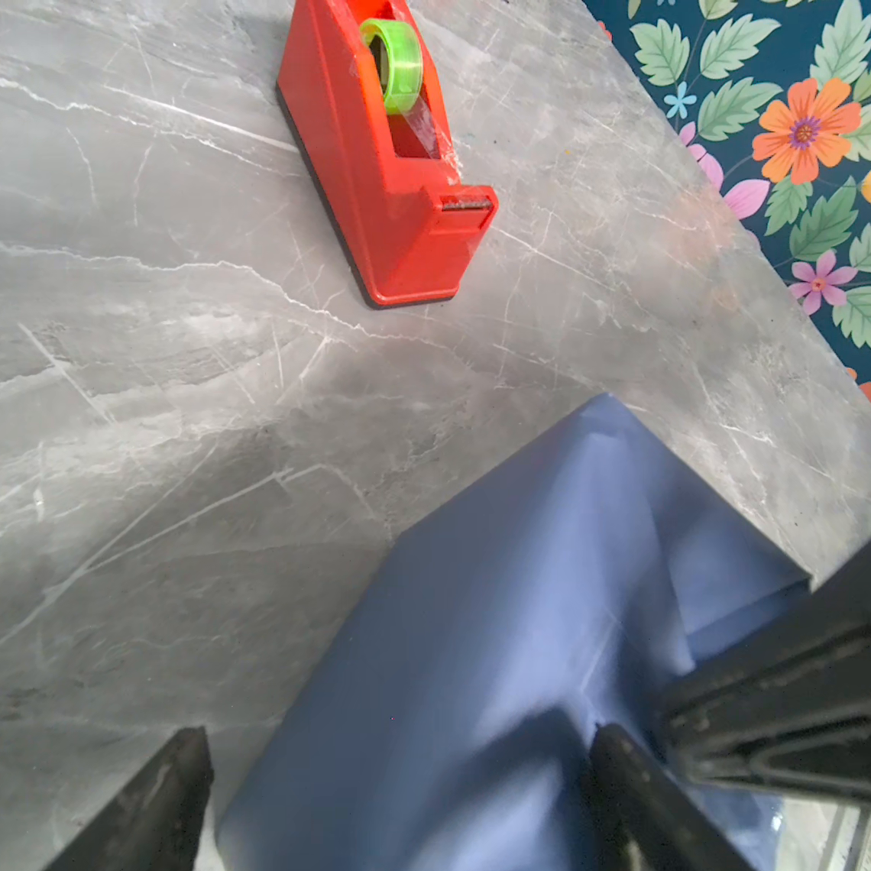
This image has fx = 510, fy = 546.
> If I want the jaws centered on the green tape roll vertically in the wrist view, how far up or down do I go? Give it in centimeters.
up 15.0
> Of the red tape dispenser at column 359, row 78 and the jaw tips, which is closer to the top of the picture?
the red tape dispenser at column 359, row 78
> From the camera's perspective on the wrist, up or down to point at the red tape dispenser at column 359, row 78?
up
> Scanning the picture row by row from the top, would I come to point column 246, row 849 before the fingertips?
no
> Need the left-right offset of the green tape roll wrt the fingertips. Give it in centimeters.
left 0.3
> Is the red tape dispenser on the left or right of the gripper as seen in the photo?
left
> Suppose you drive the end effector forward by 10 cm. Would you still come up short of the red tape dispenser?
yes
